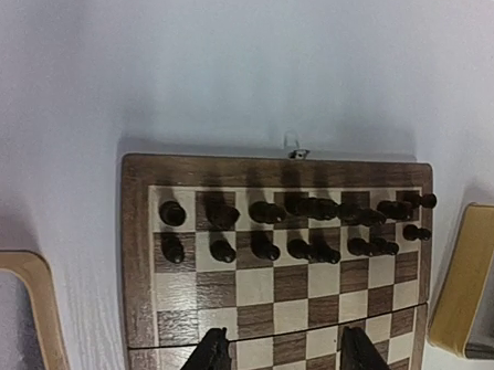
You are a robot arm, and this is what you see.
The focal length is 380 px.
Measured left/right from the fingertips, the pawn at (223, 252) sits 45 mm left.
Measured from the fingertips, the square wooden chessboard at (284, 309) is 208 mm away.
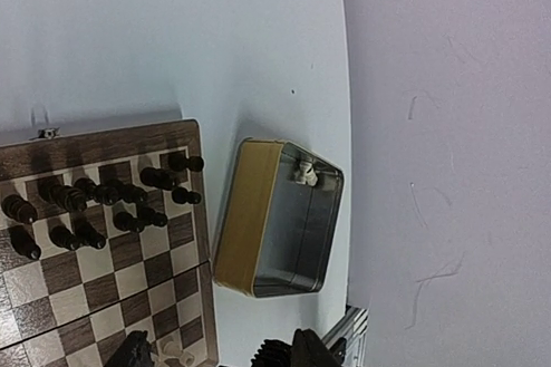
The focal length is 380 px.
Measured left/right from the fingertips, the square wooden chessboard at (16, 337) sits 156 mm left.
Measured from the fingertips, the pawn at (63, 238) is 191 mm away.
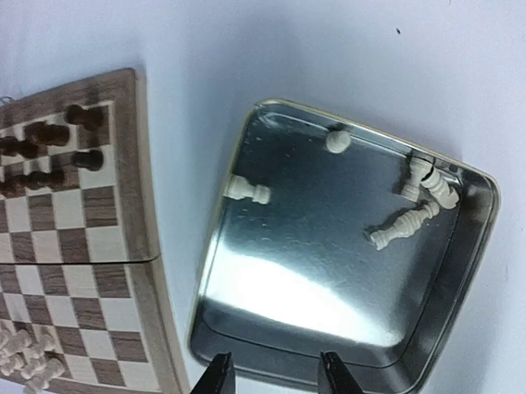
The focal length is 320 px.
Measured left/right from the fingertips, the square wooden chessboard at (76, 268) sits 160 mm left.
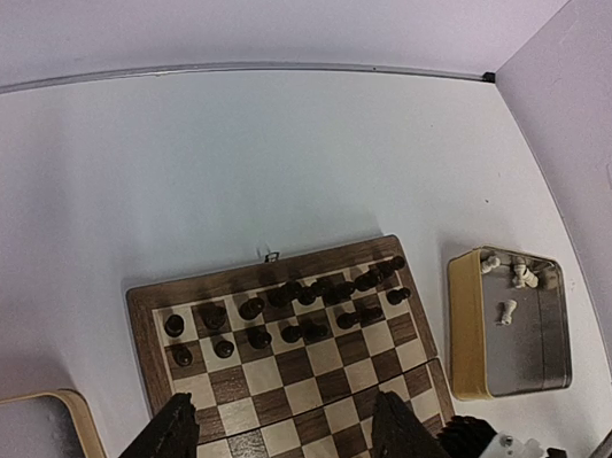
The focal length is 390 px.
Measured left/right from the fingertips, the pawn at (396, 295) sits 111 mm right.
